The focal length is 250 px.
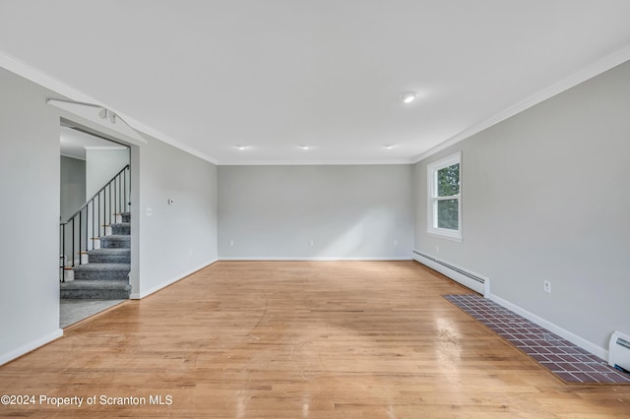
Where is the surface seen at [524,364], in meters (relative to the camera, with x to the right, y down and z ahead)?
(1.64, 1.22, 1.92)

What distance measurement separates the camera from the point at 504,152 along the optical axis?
302cm

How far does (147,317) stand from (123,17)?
113 inches

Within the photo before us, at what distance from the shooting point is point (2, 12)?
1.44 metres

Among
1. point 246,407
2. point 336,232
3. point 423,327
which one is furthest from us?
point 336,232

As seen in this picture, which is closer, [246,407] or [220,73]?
[246,407]

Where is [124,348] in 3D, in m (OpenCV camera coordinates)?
(-1.69, 1.23, 2.17)

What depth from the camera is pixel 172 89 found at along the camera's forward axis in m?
2.36

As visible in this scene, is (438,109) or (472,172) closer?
(438,109)

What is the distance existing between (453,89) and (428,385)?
257 centimetres

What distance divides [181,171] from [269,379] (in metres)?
3.85

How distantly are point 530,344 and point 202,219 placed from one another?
5.36 m

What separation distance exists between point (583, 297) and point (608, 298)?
19cm

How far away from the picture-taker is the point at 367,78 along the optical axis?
2180mm

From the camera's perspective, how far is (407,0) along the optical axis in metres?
1.37

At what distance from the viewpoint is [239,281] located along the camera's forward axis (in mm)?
4238

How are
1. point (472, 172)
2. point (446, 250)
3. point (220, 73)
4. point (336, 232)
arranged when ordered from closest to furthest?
point (220, 73) < point (472, 172) < point (446, 250) < point (336, 232)

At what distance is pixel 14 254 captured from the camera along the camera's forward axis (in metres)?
1.96

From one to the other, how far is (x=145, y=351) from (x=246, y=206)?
13.3ft

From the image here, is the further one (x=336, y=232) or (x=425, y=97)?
(x=336, y=232)

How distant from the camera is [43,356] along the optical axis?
2.02 meters

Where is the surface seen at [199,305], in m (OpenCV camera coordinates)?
(-1.50, 1.24, 3.18)

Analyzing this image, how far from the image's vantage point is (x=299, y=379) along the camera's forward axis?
1.78 meters
